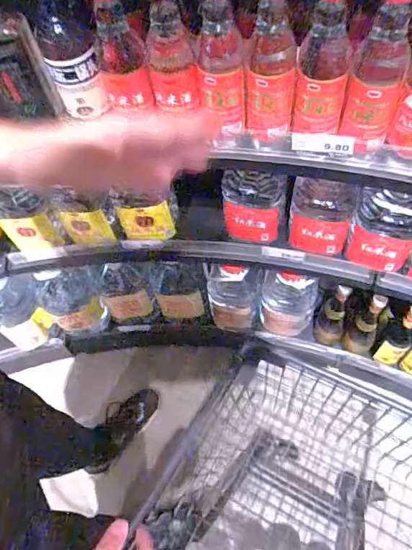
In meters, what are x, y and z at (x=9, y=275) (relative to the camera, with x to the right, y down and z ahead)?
(-0.443, -0.001, 0.996)

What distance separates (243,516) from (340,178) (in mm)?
899

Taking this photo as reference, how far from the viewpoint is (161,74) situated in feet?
1.960

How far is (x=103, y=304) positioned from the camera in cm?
115.6

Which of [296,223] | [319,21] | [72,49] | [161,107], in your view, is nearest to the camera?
[319,21]

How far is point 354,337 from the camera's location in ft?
3.543

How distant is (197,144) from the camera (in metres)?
0.686

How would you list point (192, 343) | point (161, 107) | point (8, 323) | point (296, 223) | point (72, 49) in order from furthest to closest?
point (192, 343)
point (8, 323)
point (296, 223)
point (161, 107)
point (72, 49)

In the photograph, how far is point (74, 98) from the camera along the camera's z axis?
2.078 ft

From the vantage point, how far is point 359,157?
24.76 inches

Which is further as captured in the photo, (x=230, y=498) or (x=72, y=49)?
(x=230, y=498)

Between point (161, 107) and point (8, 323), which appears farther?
point (8, 323)

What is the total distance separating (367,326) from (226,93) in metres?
0.675

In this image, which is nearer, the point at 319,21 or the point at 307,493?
the point at 319,21

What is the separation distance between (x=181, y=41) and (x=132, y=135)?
173 millimetres

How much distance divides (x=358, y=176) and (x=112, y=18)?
0.421 meters

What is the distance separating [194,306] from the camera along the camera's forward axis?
114.5 cm

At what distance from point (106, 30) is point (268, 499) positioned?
3.643ft

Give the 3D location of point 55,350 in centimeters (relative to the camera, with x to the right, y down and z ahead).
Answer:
(-43.1, 21.2, 128.2)

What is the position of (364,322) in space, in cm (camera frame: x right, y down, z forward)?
(37.4, 10.9, 102.4)

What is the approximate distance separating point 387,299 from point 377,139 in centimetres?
44.2

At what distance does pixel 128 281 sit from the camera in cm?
107.4

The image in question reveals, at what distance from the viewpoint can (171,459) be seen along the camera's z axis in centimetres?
123.1
